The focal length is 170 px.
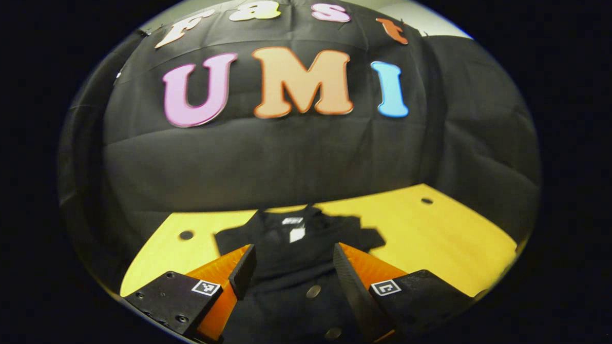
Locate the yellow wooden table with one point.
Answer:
[431, 240]

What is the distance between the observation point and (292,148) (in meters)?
0.541

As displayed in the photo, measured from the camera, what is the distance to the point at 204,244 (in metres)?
0.324

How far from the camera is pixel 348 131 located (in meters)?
0.574

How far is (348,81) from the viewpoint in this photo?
0.500 metres

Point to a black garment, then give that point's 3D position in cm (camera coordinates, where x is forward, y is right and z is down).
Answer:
(297, 245), at (31.5, -1.6, 17.8)

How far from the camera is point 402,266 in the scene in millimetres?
265

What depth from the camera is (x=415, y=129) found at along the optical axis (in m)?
0.654

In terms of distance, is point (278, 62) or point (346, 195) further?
point (346, 195)

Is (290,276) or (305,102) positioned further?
(305,102)

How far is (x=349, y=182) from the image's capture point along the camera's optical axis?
2.123 feet

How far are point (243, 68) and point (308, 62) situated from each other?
21.9cm

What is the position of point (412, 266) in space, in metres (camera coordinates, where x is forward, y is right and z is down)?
(0.257, 0.255, 0.248)

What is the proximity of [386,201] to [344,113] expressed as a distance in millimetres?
388

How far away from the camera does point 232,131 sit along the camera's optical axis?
0.466 metres

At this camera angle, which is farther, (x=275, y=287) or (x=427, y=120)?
(x=427, y=120)

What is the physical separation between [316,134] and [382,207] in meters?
0.363

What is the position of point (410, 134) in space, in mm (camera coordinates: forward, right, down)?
(656, 514, -210)

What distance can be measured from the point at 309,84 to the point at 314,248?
541 millimetres
